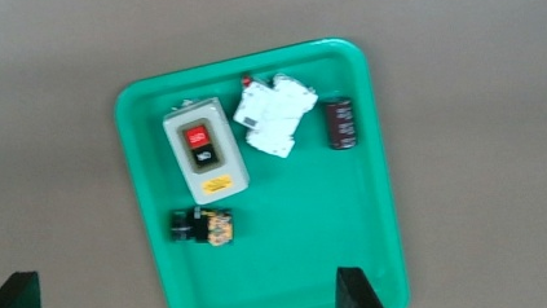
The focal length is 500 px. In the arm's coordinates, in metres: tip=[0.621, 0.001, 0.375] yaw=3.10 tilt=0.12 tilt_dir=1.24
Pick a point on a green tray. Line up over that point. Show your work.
Green tray: pixel (314, 212)
Spot straight below the gripper: (224, 78)
Offset right in the image ≈ 0.098 m
Offset up in the image ≈ -0.156 m
Image right, in the arm's axes = (cos(yaw), sin(yaw)) = (cos(3.10), sin(3.10)) = (-0.999, 0.042)
Image up, in the arm's axes = (-sin(yaw), cos(yaw)) = (-0.042, -0.999)
Move = offset right × image right + offset up × image up = 0.098 × (-0.999, 0.042) + (-0.156) × (-0.042, -0.999) = (-0.091, 0.160) m
Target = tip + move = (0.621, 0.001) + (-0.091, 0.160) = (0.530, 0.161) m
Length of the move = √((-0.091)² + 0.160²) = 0.184 m
Already lined up (within 0.02 m)? 0.184 ≥ 0.02, so no
